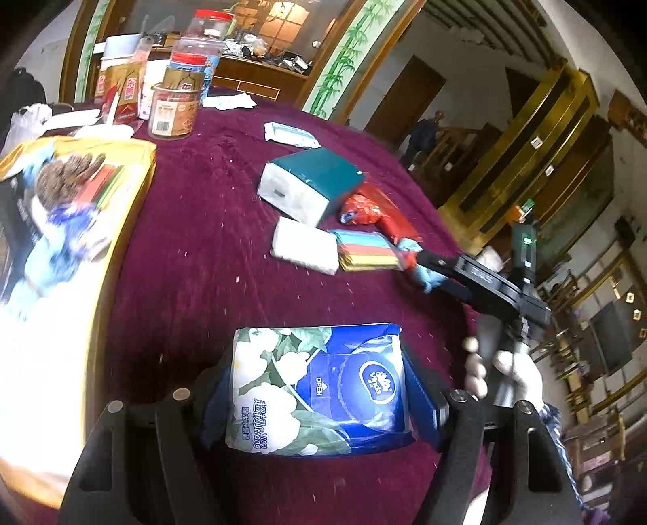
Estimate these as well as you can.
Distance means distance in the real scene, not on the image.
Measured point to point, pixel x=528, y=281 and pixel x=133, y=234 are 0.381m apart.
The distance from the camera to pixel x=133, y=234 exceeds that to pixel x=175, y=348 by 0.032m.
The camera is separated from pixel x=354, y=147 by 0.591m.
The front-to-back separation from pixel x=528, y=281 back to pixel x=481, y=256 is 1.924m.
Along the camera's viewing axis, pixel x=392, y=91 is 3.346m out.
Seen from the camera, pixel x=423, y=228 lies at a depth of 0.466m.
